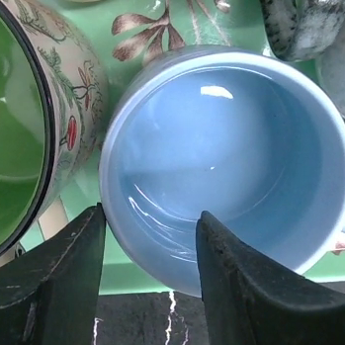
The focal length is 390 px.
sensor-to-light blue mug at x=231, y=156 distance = 19cm.
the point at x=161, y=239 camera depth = 17cm.
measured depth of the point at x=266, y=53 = 21cm.
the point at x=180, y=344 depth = 26cm.
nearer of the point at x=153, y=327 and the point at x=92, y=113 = The point at x=92, y=113.
